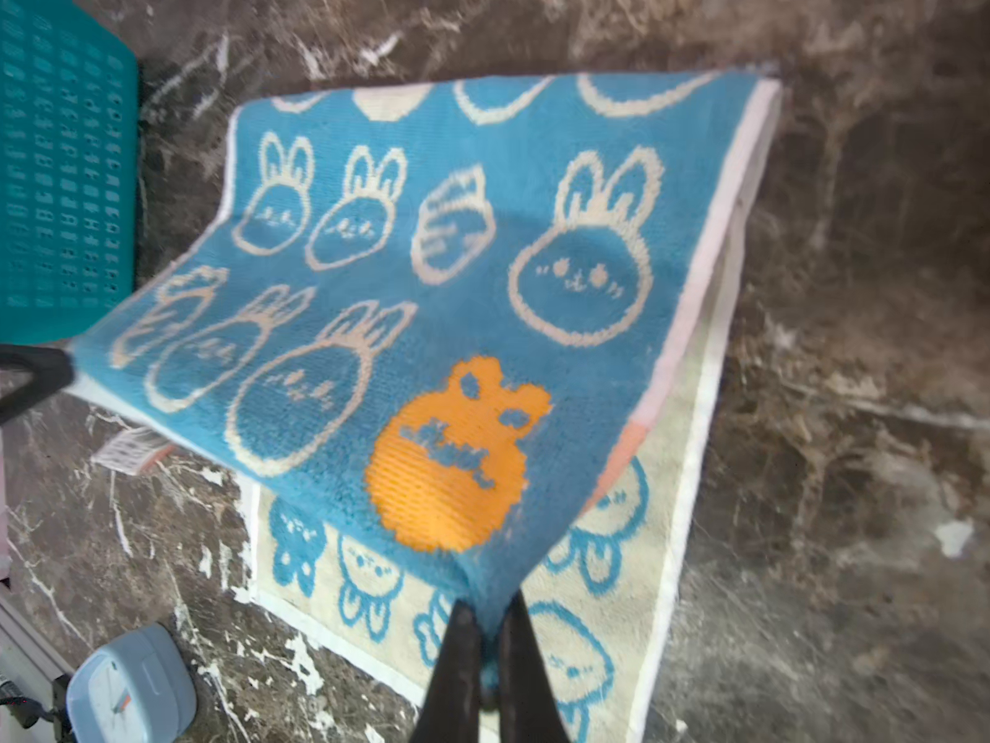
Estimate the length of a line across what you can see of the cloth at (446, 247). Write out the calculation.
Physical span ~ 17.2 cm
Edge pixels: (287, 506), (551, 77)
Apparent span = sqrt((551 - 287)**2 + (506 - 77)**2) = 504 px
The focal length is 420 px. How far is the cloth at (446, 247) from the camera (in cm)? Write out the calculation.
Depth = focal length * physical span / apparent span = 420 * 17.2 / 504 = 14.3 cm
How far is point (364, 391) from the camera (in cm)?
14.2
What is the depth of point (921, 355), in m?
0.132
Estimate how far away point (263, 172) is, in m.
0.234
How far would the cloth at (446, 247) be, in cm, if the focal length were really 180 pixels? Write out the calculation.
Depth = focal length * physical span / apparent span = 180 * 17.2 / 504 = 6.1 cm
